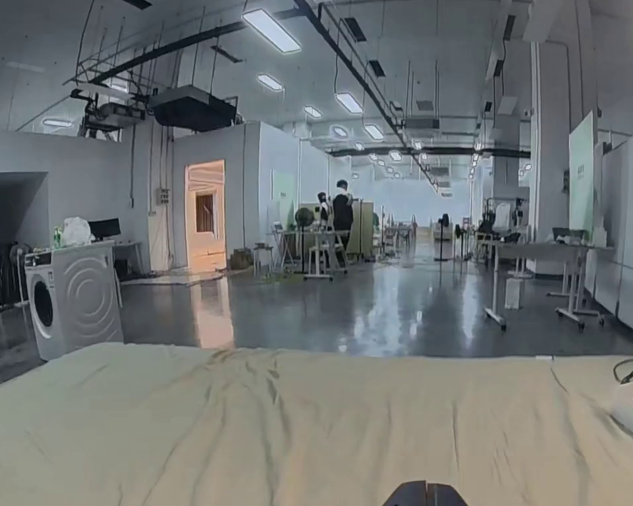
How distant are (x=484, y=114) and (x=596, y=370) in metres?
7.482

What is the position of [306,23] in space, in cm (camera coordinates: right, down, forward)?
(-38.3, -367.3, 547.2)

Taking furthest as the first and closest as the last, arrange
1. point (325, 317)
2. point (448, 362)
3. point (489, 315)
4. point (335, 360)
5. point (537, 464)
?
point (325, 317), point (489, 315), point (335, 360), point (448, 362), point (537, 464)

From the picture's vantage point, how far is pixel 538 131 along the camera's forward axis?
17.060 ft

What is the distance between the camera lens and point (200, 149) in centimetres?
792.4

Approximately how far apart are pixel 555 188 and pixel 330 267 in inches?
153.34

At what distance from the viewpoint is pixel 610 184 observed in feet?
10.176

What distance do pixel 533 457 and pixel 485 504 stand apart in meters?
0.144

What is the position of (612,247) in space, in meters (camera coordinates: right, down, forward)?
(2.796, -0.184, 2.850)

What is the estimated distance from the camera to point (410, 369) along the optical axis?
35.11 inches

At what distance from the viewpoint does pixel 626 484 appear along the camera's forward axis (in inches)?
12.95

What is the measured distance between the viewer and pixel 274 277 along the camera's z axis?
249.84 inches

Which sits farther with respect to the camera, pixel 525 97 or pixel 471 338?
pixel 525 97

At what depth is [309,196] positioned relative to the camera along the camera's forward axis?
789.0cm

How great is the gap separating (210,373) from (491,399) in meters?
0.709

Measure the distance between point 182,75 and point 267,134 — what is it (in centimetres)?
224.8

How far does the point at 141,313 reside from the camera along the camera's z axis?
438.0 cm

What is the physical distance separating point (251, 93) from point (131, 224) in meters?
3.625

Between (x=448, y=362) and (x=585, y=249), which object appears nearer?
(x=448, y=362)

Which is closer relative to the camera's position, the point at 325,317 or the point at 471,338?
the point at 471,338

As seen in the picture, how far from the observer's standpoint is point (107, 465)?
53.6 cm

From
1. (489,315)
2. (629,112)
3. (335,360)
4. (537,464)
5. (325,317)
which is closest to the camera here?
(537,464)

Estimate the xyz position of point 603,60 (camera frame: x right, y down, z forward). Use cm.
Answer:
(454.7, -370.7, 474.2)
